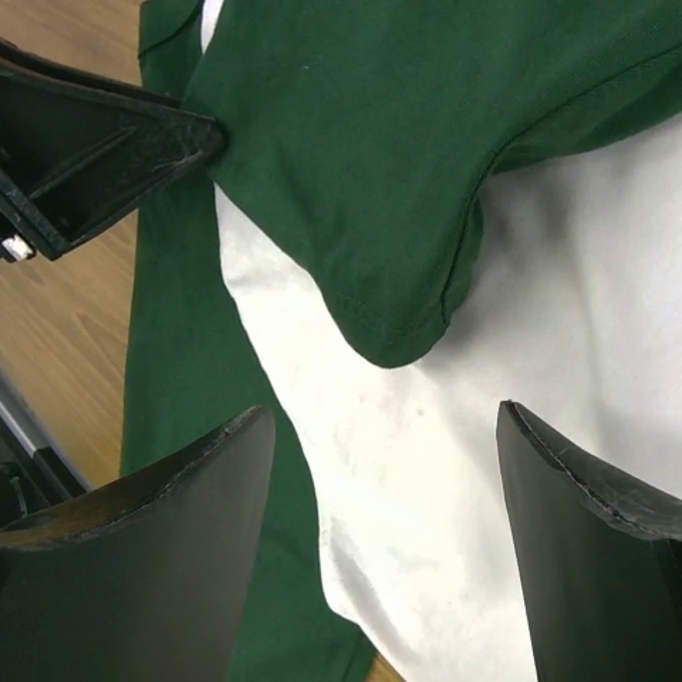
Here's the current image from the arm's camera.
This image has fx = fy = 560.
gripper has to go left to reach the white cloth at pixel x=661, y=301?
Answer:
No
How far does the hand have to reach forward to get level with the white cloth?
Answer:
3.8cm
